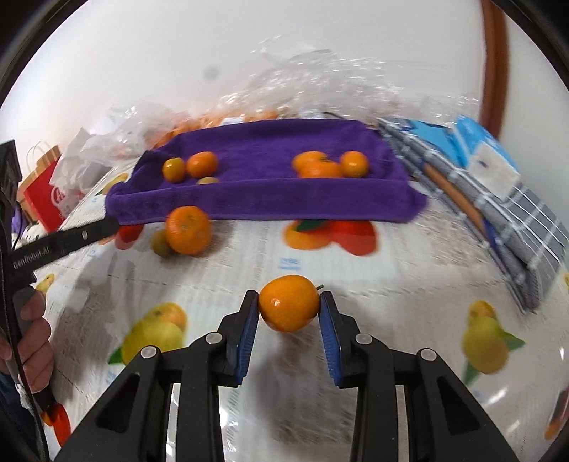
Q: What depth would a depth sensor at the camera report for pixel <181, 89>?
A: About 39.9 centimetres from the camera.
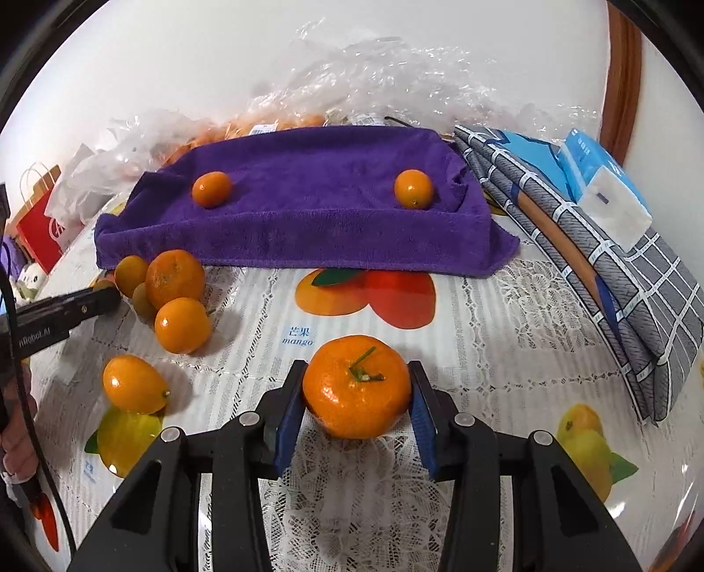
Q: What depth would a depth sensor at the camera report for pixel <218, 343>?
A: About 13.9 centimetres from the camera.
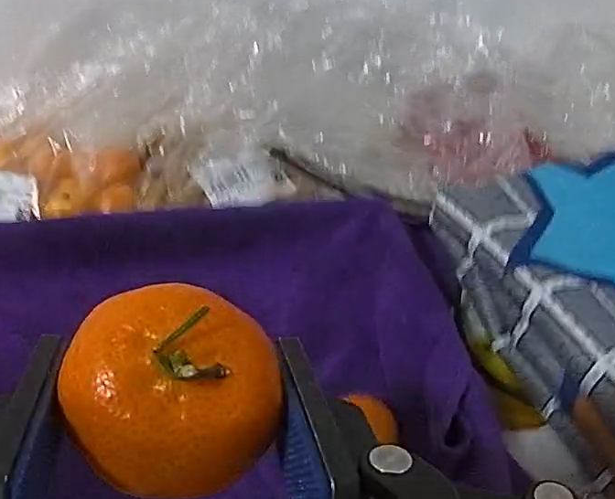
Q: What depth would a depth sensor at the camera report for pixel <426, 338>?
A: About 22.9 centimetres from the camera.
